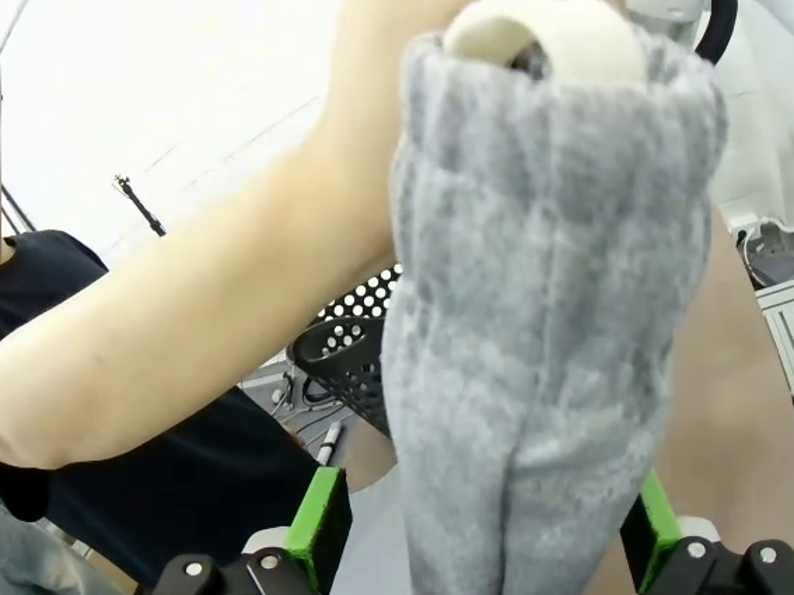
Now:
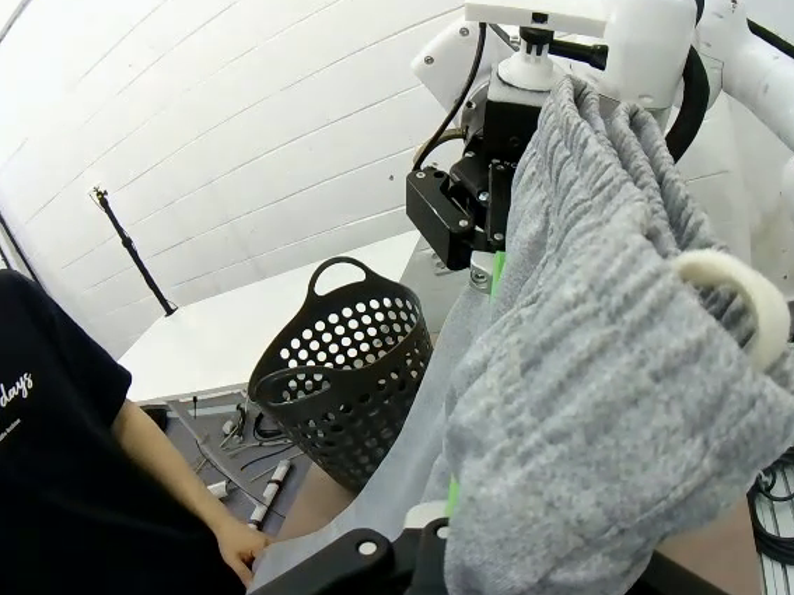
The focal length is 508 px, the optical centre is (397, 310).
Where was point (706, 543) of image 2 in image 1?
[759, 470]
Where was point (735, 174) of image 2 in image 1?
[758, 94]
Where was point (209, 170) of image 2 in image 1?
[228, 143]
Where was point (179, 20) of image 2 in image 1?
[178, 0]
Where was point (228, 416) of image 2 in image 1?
[277, 385]
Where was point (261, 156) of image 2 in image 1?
[278, 122]
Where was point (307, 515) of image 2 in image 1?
[358, 472]
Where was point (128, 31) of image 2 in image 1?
[127, 19]
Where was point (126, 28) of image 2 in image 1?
[126, 16]
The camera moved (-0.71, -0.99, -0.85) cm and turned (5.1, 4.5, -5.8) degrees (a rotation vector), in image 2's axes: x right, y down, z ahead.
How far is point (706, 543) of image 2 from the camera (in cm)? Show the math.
In image 1: (759, 470)
Lens distortion: too large to triangulate
Depth ~ 38.5 cm
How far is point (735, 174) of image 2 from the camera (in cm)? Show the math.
In image 1: (758, 94)
Lens distortion: too large to triangulate
Depth ~ 140.0 cm
